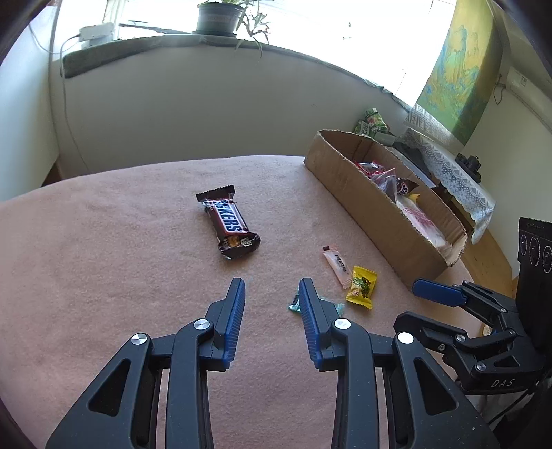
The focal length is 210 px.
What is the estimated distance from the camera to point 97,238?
0.16 m

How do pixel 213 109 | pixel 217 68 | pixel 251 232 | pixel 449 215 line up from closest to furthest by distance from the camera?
pixel 251 232 < pixel 449 215 < pixel 217 68 < pixel 213 109

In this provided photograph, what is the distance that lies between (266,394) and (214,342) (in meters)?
0.09

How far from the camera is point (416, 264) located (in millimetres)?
193

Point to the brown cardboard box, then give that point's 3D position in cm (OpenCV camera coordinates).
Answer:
(376, 207), at (12.1, -2.5, 22.4)

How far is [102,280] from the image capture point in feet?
0.44

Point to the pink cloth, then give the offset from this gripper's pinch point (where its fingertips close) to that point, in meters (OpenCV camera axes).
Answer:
(104,276), offset (-0.144, 0.006, 0.007)

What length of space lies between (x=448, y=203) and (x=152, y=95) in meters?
1.69

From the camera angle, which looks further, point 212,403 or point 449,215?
point 449,215

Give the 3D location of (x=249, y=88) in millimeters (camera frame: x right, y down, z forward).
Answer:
(-69, -438, 556)

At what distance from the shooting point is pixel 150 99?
44.3cm

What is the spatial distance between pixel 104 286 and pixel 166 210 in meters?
0.10

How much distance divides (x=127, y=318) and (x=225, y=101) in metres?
0.63

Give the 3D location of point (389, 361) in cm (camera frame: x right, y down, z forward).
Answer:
(4.5, 5.1, 6.1)

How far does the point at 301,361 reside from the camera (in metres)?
0.14

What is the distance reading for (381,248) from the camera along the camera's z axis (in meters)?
0.24

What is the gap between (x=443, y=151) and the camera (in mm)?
927

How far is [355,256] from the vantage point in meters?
0.23

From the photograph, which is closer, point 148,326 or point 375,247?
point 148,326
